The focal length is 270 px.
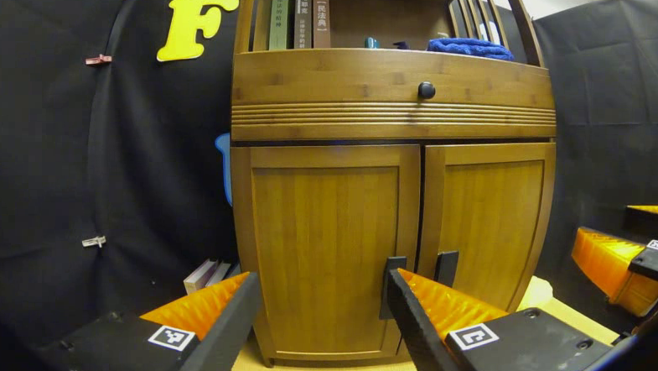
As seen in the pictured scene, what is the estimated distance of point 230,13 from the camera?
0.72 metres

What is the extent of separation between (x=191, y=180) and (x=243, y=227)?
1.708 ft

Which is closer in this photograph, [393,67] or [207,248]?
[393,67]

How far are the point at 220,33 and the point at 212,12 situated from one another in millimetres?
121

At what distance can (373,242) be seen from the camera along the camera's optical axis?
1.348ft

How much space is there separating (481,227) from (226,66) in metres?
0.87

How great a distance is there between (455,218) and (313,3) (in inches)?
25.50

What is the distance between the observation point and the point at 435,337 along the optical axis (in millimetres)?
83

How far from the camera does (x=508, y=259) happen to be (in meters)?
0.41

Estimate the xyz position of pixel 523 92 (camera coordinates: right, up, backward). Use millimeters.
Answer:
(337, 163, -344)

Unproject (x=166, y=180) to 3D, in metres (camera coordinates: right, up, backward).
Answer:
(-0.550, -0.001, -0.794)

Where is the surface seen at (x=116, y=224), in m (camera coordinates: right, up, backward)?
(-0.785, -0.205, -0.768)

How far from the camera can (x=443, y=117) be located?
363 millimetres

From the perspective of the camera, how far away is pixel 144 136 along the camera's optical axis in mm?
756

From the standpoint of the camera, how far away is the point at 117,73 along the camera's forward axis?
68.8 cm

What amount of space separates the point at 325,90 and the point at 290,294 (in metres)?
0.38

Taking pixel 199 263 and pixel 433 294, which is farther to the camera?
pixel 199 263

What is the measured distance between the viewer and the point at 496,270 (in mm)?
413

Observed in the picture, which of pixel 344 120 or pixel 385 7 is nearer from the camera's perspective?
pixel 344 120

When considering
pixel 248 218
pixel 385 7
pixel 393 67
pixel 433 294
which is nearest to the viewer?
pixel 433 294

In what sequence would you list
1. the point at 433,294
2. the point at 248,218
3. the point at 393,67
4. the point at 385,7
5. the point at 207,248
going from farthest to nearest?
the point at 207,248 > the point at 385,7 > the point at 248,218 > the point at 393,67 > the point at 433,294

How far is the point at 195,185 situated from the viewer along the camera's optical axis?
80.9cm

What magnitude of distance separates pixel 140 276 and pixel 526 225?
4.018 ft
